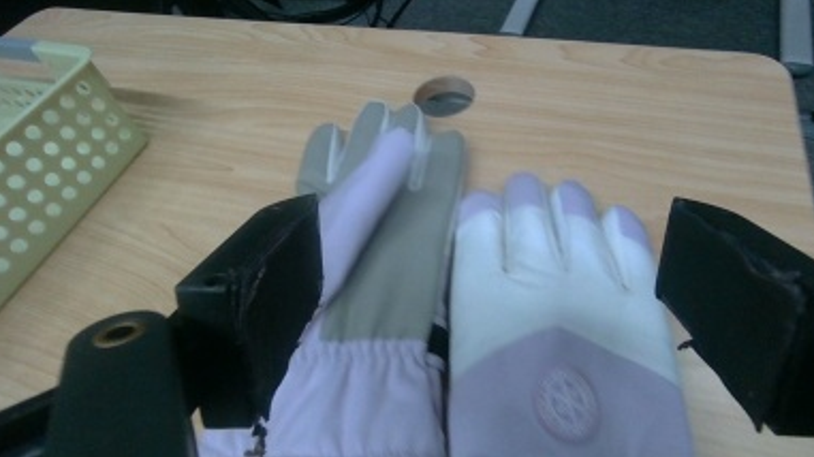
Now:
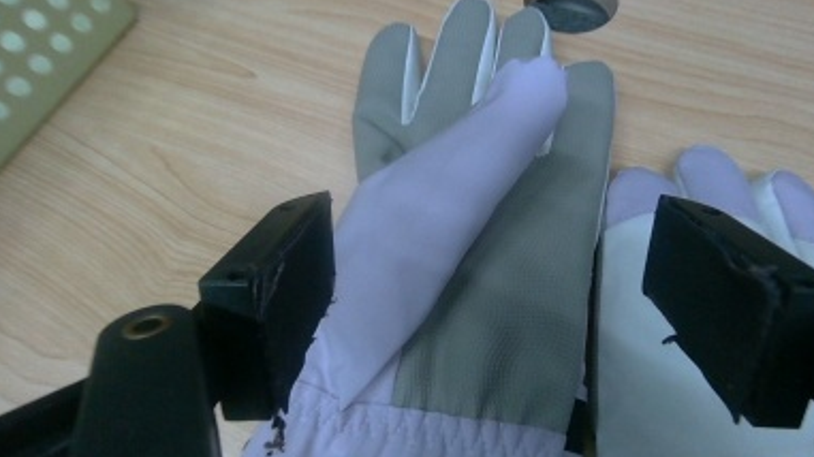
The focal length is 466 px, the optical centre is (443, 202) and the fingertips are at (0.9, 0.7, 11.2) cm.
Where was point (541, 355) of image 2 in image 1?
[411, 299]
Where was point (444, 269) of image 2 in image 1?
[348, 257]
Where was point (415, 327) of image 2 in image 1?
[334, 294]
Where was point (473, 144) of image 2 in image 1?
[359, 181]
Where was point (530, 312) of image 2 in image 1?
[405, 277]
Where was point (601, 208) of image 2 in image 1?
[454, 215]
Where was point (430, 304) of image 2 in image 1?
[342, 279]
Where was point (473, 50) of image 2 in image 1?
[372, 133]
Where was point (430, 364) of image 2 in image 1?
[344, 315]
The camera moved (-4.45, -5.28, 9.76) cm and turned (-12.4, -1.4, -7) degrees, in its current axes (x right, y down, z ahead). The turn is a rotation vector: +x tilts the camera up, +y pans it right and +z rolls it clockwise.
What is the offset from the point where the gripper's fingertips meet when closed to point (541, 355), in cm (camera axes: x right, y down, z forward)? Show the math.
Same point in image 1: (411, 299)
Lens distortion: small
With the camera's turn undone = (411, 299) rotated by (12.4, 1.4, 7) degrees = (418, 193)
Disparity in y = 193 - 355 = -162 px
Pixels from centre = 193 - 202 = -9 px
Depth = (focal length * move down - pixels from centre * move ahead) / disparity = (466 * (-5.28) - (-9) * 9.76) / (-162) = (-2460.48 - (-87.84)) / (-162) = -2372.64 / (-162) = 14.6 cm
Right of the camera = (x - centre x) * depth / focal length = (541 - 443) * 14.6 / 466 = 3.1 cm
Down from the camera = (y - centre y) * depth / focal length = (355 - 202) * 14.6 / 466 = 4.8 cm
From the fingertips = (right, down, depth) - fingertips = (3.1, 4.8, 14.6) - (0.9, 0.7, 11.2) = (2.2, 4.1, 3.4) cm
Between the fingers? no
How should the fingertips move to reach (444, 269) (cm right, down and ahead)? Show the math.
Same point in image 1: (348, 257)
Lens distortion: small
With the camera's turn undone = (348, 257) rotated by (12.4, 1.4, 7) degrees = (360, 145)
Disparity in y = 145 - 269 = -124 px
Pixels from centre = 145 - 202 = -57 px
Depth = (focal length * move down - pixels from centre * move ahead) / disparity = (466 * (-5.28) - (-57) * 9.76) / (-124) = (-2460.48 - (-556.32)) / (-124) = -1904.16 / (-124) = 15.4 cm
Right of the camera = (x - centre x) * depth / focal length = (444 - 443) * 15.4 / 466 = 0.0 cm
Down from the camera = (y - centre y) * depth / focal length = (269 - 202) * 15.4 / 466 = 2.2 cm
From the fingertips = (right, down, depth) - fingertips = (0.0, 2.2, 15.4) - (0.9, 0.7, 11.2) = (-0.9, 1.5, 4.2) cm
Between the fingers? no
